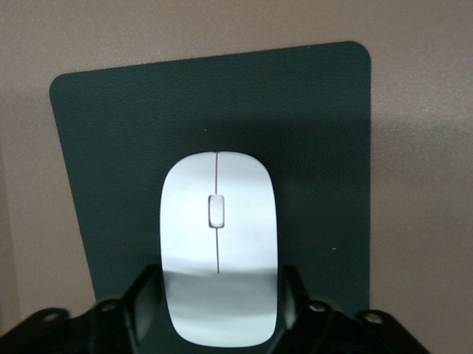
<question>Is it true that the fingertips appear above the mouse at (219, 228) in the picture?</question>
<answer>No.</answer>
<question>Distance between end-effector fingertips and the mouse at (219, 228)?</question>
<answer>5.0 centimeters away.</answer>
